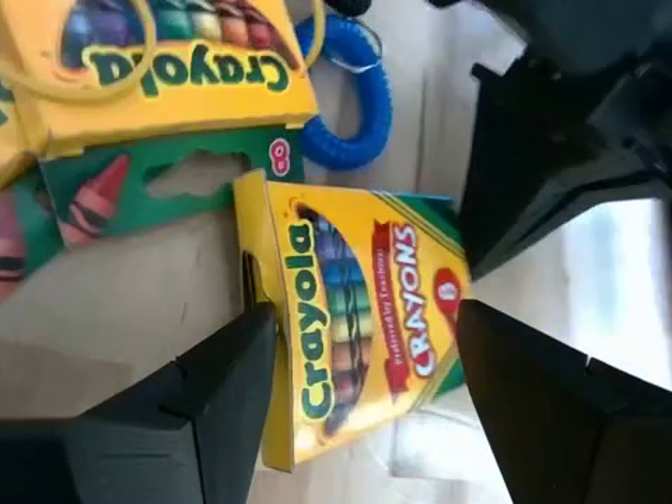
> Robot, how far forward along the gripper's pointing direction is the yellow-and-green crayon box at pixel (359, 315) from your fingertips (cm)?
1.8 centimetres ahead.
